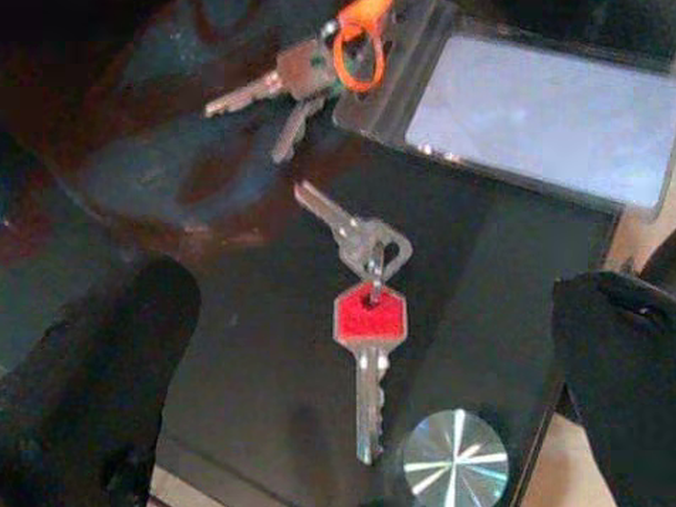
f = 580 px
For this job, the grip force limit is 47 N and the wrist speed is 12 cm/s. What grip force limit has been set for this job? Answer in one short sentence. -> The grip force limit is 47 N.
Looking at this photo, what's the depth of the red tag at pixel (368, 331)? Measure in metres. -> 0.173 metres
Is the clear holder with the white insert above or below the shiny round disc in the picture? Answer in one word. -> Above
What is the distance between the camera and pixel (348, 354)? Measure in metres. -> 0.180 metres
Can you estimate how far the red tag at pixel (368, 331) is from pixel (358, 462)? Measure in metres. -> 0.038 metres
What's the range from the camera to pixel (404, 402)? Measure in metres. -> 0.174 metres
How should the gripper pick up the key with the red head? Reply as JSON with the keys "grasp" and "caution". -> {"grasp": "pinch the flat red head by its sides", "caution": "lift slowly, as another key hangs from the same ring"}
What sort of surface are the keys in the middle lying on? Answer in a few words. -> A dark, smooth, flat surface
